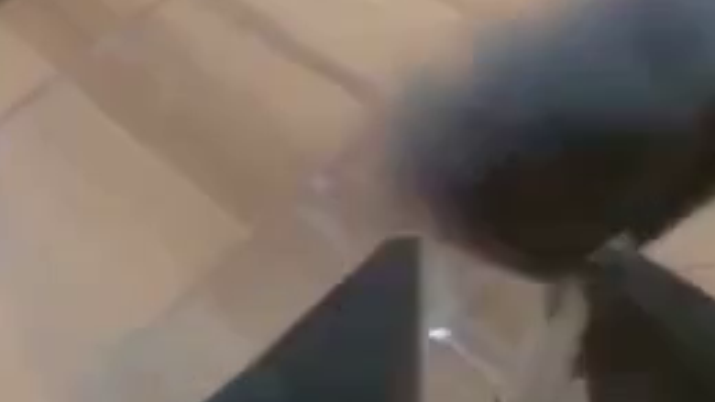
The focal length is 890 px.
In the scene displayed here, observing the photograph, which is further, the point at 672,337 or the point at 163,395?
the point at 163,395

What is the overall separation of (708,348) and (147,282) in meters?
0.18

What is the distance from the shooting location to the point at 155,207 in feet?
0.82

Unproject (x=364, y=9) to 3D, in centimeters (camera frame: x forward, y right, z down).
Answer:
(27.1, 0.2, -5.9)

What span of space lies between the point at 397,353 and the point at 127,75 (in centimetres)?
22.1

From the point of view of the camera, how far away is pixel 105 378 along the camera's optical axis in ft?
0.74

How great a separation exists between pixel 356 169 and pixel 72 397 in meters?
0.09

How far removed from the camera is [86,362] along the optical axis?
23.0 centimetres

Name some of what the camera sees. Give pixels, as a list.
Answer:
- clear holder (237,309)

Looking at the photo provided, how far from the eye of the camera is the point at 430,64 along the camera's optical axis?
25.4cm

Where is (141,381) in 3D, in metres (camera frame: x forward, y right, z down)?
(0.224, -0.051, 0.043)

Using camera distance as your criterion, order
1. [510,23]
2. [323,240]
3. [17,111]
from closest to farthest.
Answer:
[323,240]
[510,23]
[17,111]

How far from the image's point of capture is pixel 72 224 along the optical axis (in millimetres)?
252

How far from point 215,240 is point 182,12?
0.285 feet

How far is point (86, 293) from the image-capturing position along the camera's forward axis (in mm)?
240

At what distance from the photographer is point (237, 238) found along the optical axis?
238 millimetres

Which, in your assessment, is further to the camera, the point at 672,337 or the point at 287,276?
the point at 287,276

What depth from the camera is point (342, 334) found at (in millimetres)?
78
